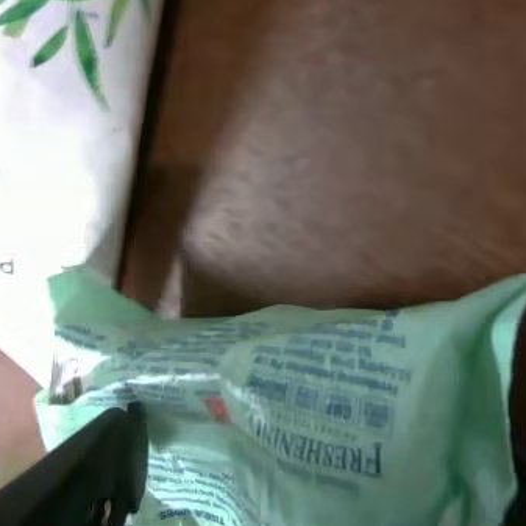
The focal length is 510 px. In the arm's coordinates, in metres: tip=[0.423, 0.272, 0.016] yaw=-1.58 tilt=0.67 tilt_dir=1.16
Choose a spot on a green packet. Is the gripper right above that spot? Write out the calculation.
Green packet: pixel (302, 411)
Spot straight below the gripper: (280, 438)
Offset right in the image ≈ 0.011 m
Offset up in the image ≈ 0.012 m
Image right, in the arm's axes = (cos(yaw), sin(yaw)) = (cos(-1.58), sin(-1.58)) = (-0.009, -1.000)
Image up, in the arm's axes = (-sin(yaw), cos(yaw)) = (1.000, -0.009)
Move = offset right × image right + offset up × image up = 0.011 × (-0.009, -1.000) + 0.012 × (1.000, -0.009) = (0.012, -0.011) m
Goal = tip + move = (0.423, 0.272) + (0.012, -0.011) = (0.435, 0.261) m
Length of the move = √(0.012² + (-0.011)²) = 0.016 m
Lined up (within 0.02 m)? 0.016 < 0.02, so yes
